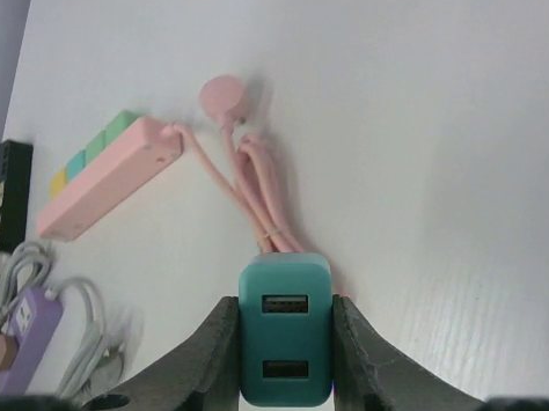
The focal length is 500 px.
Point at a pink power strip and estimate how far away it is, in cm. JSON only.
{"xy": [141, 151], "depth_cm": 44.1}
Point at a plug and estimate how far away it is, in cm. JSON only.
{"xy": [285, 280], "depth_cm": 13.0}
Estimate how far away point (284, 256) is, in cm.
13.9
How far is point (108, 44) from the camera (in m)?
0.589
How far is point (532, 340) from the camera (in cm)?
24.8
